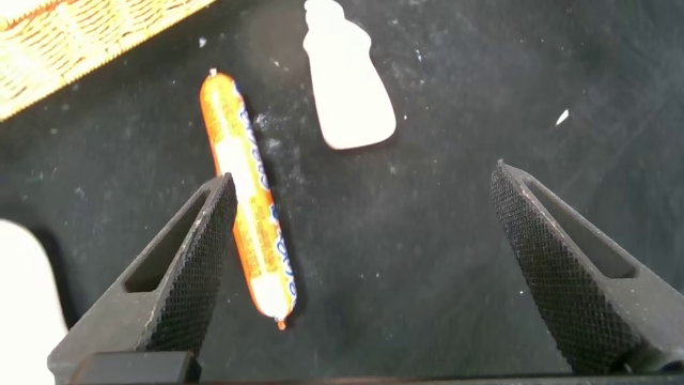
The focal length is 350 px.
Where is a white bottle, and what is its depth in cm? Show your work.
Pixel: (357, 119)
Opposite edges: (312, 77), (373, 65)
Size in the image = sqrt((373 - 312)^2 + (77 - 65)^2) = 62 px
Real size ≈ 4.7 cm
Distance from the camera = focal length * real size / size in the image = 350 * 4.7 / 62 = 26.5 cm
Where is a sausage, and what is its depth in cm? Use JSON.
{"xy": [258, 233], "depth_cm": 21.3}
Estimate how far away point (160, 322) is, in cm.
7.0
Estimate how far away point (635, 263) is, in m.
0.077
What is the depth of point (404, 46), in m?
0.296
